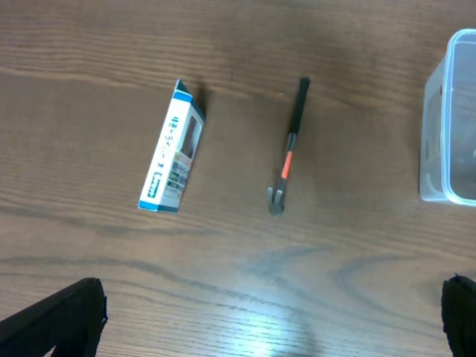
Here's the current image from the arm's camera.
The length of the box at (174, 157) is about 130 millimeters.
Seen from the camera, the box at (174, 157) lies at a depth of 349 millimeters.
